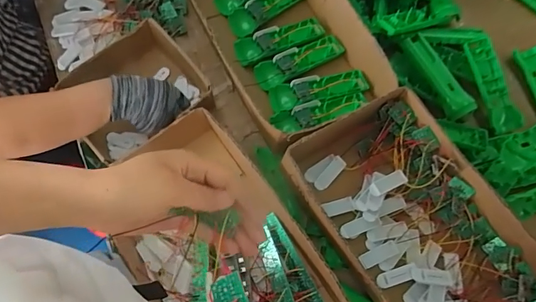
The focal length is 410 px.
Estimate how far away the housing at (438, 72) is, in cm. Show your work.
Edge pixels: (403, 39), (466, 116)
Actual size ≈ 16.6 cm
Size in pixels = √((466 − 403)² + (116 − 39)²) = 99 px
Depth = focal length × actual size ÷ size in pixels = 410 × 16.6 ÷ 99 = 68.7 cm
